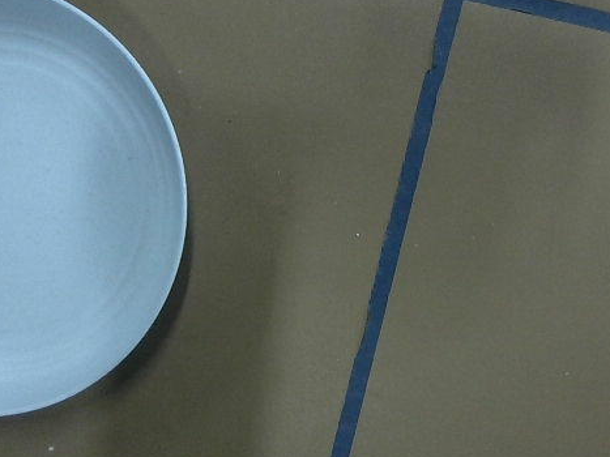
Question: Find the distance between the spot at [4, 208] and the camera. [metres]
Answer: 0.34 metres, roughly.

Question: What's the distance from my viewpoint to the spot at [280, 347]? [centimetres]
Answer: The camera is 34 centimetres from the spot at [280, 347].

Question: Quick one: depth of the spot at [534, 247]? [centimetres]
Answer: Its depth is about 32 centimetres.

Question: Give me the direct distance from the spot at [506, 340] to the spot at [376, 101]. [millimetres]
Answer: Just about 148 millimetres.

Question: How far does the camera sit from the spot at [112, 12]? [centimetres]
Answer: Maybe 33 centimetres.

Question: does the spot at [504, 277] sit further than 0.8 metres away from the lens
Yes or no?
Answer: no

